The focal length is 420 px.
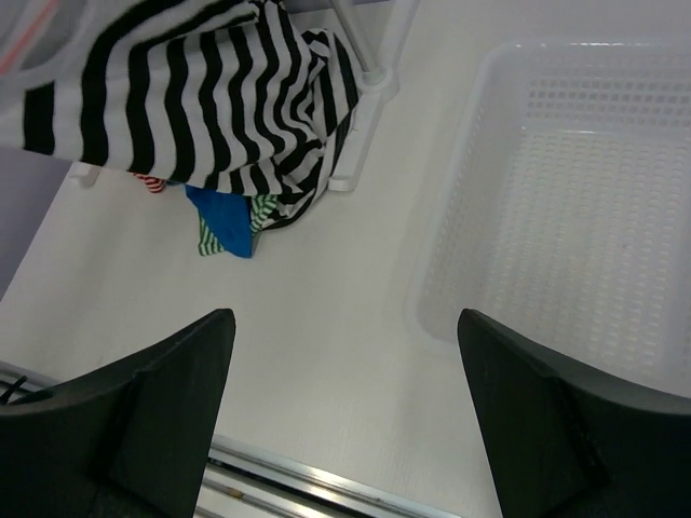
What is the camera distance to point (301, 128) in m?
0.524

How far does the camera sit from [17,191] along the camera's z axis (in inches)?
30.19

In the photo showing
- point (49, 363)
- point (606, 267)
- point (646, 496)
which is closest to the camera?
point (646, 496)

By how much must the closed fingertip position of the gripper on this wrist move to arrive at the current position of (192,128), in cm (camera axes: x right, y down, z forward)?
(-14.8, -14.8, 25.3)

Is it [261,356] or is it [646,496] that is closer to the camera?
[646,496]

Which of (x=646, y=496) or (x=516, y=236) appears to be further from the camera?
(x=516, y=236)

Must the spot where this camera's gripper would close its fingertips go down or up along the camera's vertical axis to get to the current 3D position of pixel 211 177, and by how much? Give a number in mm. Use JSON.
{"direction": "up", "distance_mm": 106}

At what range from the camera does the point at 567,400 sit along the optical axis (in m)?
0.078

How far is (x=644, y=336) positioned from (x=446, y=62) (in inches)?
17.04

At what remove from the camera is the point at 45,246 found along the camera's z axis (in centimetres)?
73.8

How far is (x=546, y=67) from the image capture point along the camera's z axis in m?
0.446

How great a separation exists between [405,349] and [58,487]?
1.388 ft

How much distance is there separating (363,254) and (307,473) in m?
0.257

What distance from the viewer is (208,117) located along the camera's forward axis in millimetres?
416

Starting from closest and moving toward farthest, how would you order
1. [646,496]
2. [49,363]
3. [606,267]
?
[646,496]
[606,267]
[49,363]

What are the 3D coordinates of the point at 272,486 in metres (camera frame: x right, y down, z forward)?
(-0.085, 0.245, 0.461)

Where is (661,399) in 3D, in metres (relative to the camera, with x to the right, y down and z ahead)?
(0.053, 0.023, 0.071)

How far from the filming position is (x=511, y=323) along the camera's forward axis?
0.439 metres

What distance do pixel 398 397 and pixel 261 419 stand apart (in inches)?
6.51

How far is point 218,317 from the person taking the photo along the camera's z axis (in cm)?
13.7

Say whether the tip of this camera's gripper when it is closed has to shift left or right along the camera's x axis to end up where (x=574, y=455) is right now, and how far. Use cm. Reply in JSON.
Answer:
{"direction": "right", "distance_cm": 4.2}

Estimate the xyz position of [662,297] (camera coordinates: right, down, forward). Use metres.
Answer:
(0.299, 0.032, 0.400)

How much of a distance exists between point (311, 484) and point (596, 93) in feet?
1.695

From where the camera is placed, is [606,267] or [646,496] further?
[606,267]

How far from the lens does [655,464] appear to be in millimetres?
56

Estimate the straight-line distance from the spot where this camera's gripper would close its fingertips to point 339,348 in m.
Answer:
0.354

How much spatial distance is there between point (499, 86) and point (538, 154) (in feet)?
0.313
